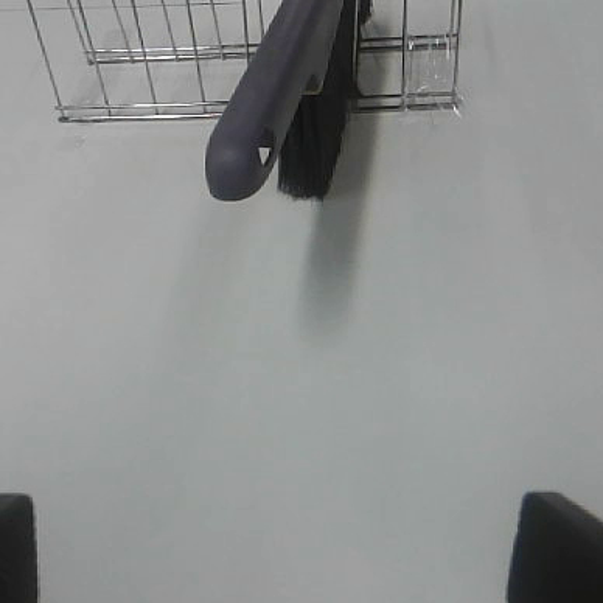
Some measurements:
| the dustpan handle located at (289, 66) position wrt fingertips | 13mm right, 64mm up, 287mm forward |
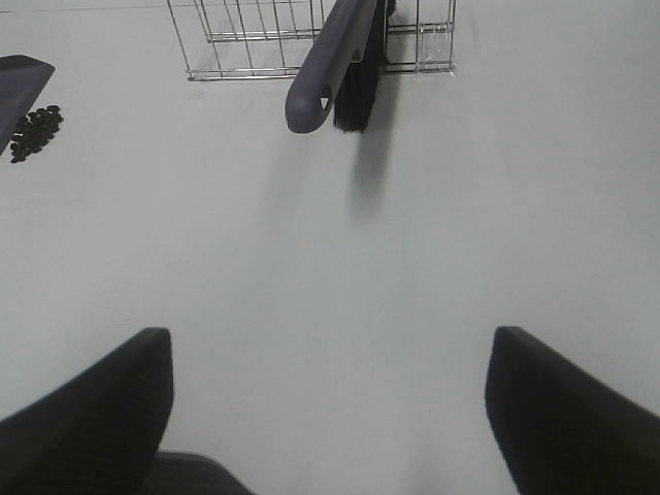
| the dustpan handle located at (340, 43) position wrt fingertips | 13mm right, 64mm up, 286mm forward |
